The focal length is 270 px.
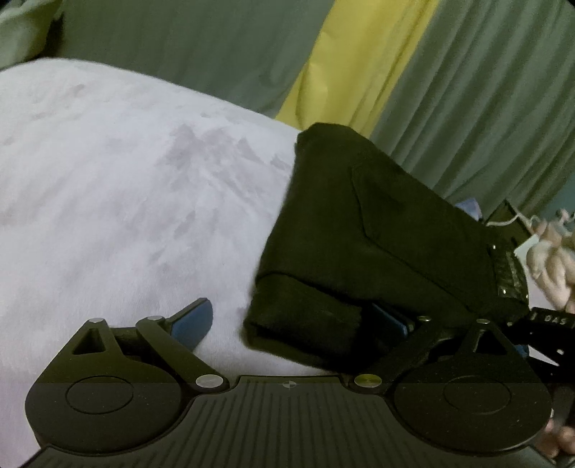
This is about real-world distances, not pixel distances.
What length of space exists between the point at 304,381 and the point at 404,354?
0.110 feet

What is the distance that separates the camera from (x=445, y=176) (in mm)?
1125

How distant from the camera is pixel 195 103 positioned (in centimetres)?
31.5

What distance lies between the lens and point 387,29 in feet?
2.179

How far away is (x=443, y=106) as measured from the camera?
34.97 inches

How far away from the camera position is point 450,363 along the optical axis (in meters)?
0.061

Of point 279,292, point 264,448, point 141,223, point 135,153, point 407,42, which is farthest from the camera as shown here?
point 407,42

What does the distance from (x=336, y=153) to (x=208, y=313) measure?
0.176 metres

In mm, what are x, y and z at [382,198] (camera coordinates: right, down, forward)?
(79, -32, 215)

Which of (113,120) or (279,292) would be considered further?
(113,120)

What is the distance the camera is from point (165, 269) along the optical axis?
6.00 inches

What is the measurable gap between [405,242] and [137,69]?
3.843 ft

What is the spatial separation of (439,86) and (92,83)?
3.649ft

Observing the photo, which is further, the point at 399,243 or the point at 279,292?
the point at 399,243

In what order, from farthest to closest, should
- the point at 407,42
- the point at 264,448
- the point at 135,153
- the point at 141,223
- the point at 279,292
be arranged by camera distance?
the point at 407,42
the point at 135,153
the point at 141,223
the point at 279,292
the point at 264,448

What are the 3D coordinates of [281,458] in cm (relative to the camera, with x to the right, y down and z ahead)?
(-0.1, 4.1, 3.8)

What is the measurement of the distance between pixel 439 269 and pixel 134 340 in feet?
0.676

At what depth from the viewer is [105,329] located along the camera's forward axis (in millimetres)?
75

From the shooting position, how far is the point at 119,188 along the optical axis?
6.89 inches

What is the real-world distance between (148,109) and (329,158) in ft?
0.718

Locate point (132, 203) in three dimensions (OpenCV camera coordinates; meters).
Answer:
(-0.113, -0.025, 0.173)

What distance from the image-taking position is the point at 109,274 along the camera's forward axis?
0.437 ft

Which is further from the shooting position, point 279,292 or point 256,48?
point 256,48
